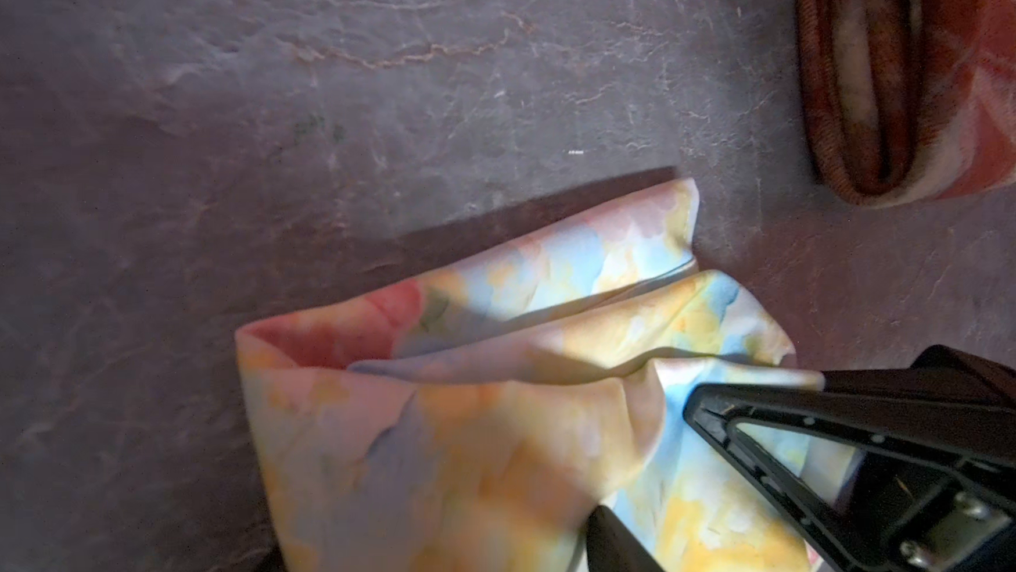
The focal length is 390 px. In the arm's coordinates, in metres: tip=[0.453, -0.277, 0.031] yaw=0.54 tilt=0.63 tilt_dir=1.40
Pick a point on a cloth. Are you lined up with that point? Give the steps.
Cloth: pixel (908, 41)
Spot straight below the gripper: (454, 533)
Offset right in the image ≈ 0.203 m
Offset up in the image ≈ 0.154 m
Image right, in the arm's axes = (cos(yaw), sin(yaw)) = (cos(0.54), sin(0.54)) = (0.858, 0.514)
Image up, in the arm's axes = (-sin(yaw), cos(yaw)) = (-0.514, 0.858)
Move = offset right · image right + offset up · image up = 0.203 · (0.858, 0.514) + 0.154 · (-0.514, 0.858) = (0.095, 0.236) m
Goal = tip + move = (0.453, -0.277) + (0.095, 0.236) = (0.548, -0.041) m
Length of the move = √(0.095² + 0.236²) = 0.254 m
Lined up (within 0.02 m)? 0.254 ≥ 0.02, so no
